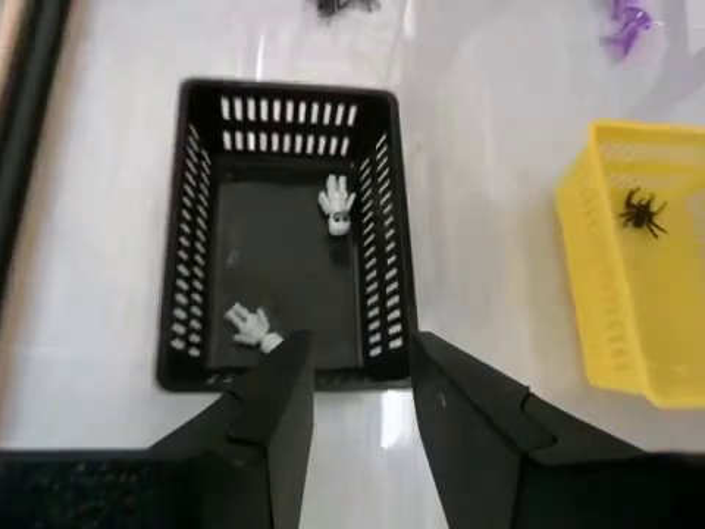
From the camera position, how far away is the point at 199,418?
65 millimetres

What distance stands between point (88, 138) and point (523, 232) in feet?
0.891

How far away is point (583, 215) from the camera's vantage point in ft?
0.900

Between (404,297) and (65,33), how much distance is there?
0.277 meters

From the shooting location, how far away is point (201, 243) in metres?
0.251

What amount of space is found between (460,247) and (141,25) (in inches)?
9.97

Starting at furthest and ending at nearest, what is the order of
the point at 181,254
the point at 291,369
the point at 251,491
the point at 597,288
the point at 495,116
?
the point at 495,116 → the point at 597,288 → the point at 181,254 → the point at 291,369 → the point at 251,491

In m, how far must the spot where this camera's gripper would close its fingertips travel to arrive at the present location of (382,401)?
0.155

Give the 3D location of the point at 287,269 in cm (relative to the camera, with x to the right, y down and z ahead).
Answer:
(-3.7, 0.3, 26.5)

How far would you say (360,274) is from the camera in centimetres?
26.8

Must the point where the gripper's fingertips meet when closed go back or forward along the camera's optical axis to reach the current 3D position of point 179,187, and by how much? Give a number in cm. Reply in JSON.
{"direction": "forward", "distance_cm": 10.6}

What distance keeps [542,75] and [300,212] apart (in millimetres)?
211

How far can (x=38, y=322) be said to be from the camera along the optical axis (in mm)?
236

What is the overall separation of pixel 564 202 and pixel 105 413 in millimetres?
284

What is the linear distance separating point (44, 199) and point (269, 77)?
0.156 meters

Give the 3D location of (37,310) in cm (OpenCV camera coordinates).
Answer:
(-16.6, 2.4, 23.8)

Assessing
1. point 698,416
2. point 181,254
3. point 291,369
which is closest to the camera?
point 291,369

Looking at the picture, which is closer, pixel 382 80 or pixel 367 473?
pixel 367 473

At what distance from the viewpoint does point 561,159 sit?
329mm

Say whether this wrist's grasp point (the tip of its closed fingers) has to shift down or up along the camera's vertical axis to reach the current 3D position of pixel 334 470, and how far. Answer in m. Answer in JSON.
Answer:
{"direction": "down", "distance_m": 0.084}

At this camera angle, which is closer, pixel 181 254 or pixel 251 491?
pixel 251 491

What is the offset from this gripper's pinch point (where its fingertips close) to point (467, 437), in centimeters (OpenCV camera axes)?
(1.5, 0.7, -3.4)

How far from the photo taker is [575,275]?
287 mm

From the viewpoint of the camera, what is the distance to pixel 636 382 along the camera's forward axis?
22.8cm

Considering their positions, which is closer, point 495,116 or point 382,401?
point 382,401

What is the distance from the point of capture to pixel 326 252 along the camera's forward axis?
0.272 metres

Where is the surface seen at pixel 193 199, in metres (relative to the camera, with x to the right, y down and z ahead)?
(-0.081, -0.033, 0.235)
